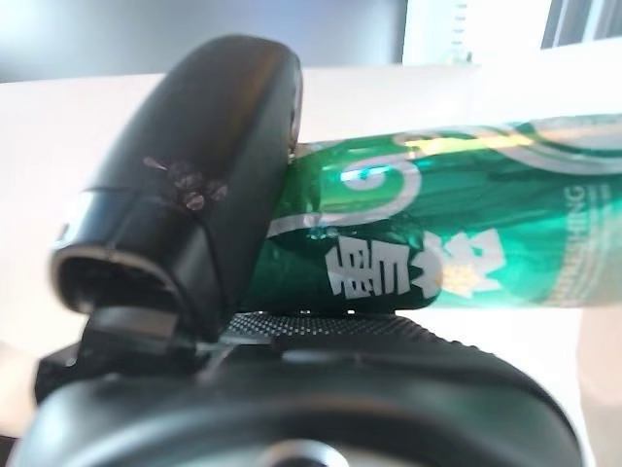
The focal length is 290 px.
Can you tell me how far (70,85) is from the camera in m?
0.281

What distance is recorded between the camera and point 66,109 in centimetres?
28.8

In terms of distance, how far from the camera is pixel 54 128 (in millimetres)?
294

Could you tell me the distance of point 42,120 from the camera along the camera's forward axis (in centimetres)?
29.1

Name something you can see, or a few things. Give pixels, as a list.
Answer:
- can (466,253)

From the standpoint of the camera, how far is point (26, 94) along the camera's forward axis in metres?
0.283
